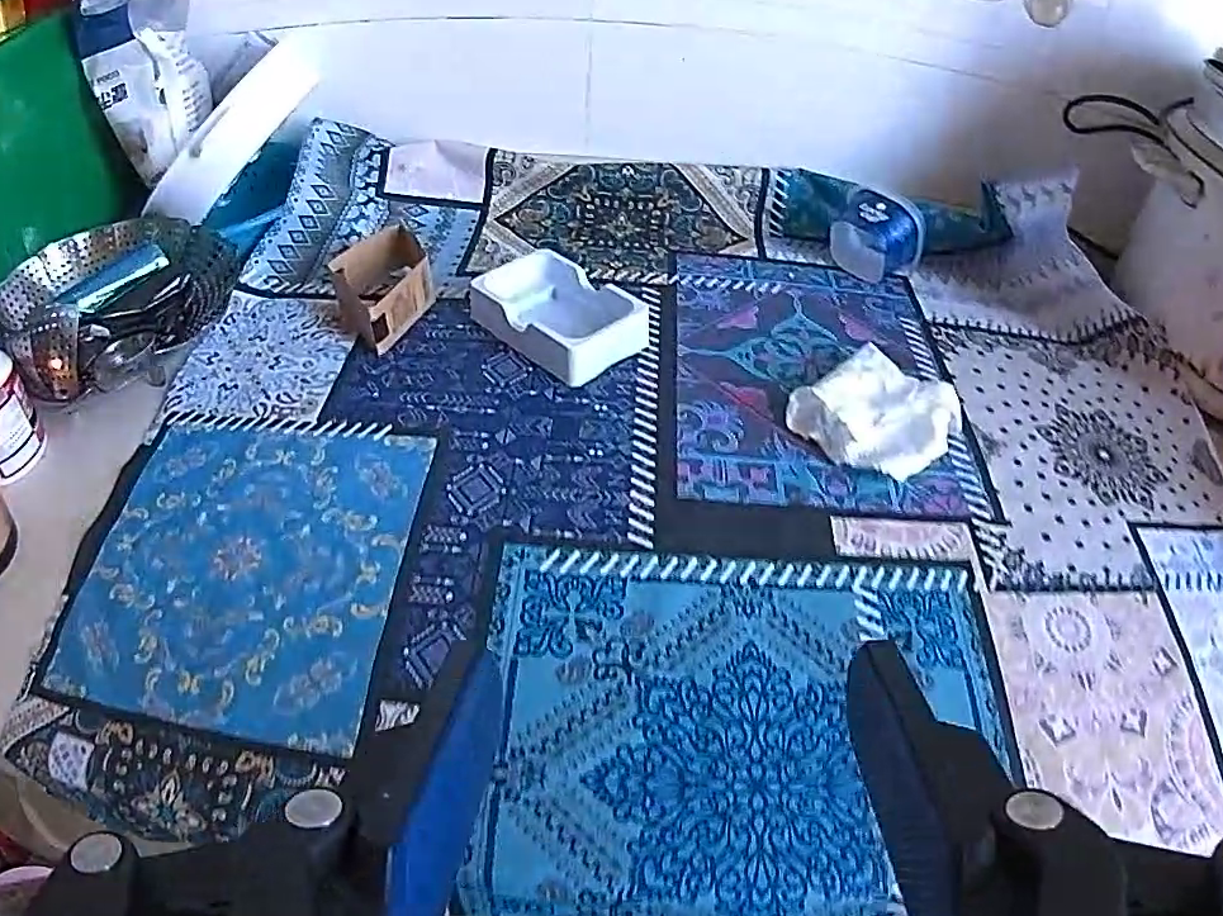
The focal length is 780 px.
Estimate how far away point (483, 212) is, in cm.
62.7
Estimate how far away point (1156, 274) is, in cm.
52.8
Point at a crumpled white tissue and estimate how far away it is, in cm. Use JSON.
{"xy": [870, 412], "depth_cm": 46.0}
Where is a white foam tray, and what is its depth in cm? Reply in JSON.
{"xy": [562, 312], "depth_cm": 52.1}
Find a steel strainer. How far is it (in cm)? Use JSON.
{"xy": [104, 305], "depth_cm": 40.6}
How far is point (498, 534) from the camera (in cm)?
39.3
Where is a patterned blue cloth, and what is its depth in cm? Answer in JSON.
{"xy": [676, 737], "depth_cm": 32.5}
